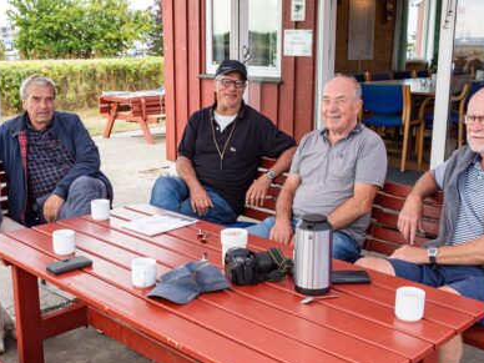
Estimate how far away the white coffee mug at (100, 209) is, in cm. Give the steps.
Edges: (100, 198), (100, 220)
Real size across the view ~ 9.7 cm
Apparent size = 220 - 198 = 22 px
Focal length ~ 620 px
Distance = focal length * real size / apparent size = 620 * 9.7 / 22 = 273.4 cm
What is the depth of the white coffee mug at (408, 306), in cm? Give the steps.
Edges: (409, 286), (409, 321)
Real size across the view ~ 9.5 cm
Apparent size = 321 - 286 = 35 px
Distance = focal length * real size / apparent size = 620 * 9.5 / 35 = 168.3 cm
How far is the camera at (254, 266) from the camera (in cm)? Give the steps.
Edges: (224, 267), (292, 265)
Real size across the view ~ 21.4 cm
Apparent size = sqrt((292 - 224)**2 + (267 - 265)**2) = 68 px
Distance = focal length * real size / apparent size = 620 * 21.4 / 68 = 195.1 cm
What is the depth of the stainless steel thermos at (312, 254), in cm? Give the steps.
Edges: (312, 213), (312, 296)
Real size across the view ~ 23.8 cm
Apparent size = 296 - 213 = 83 px
Distance = focal length * real size / apparent size = 620 * 23.8 / 83 = 177.8 cm
